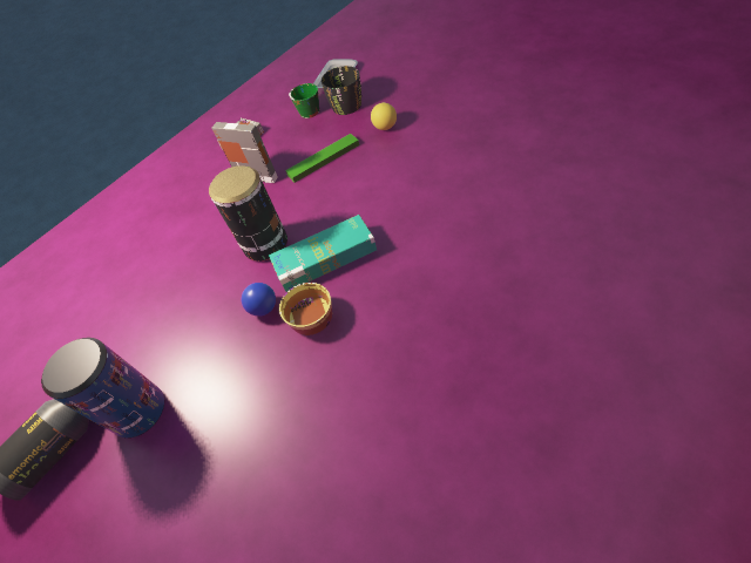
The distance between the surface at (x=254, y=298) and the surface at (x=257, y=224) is 9.9 centimetres.
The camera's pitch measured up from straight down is 37 degrees.
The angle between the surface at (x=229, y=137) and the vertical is 0 degrees.
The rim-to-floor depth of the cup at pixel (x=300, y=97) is 3.8 centimetres.
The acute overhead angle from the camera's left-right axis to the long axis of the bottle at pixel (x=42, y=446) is 56 degrees.
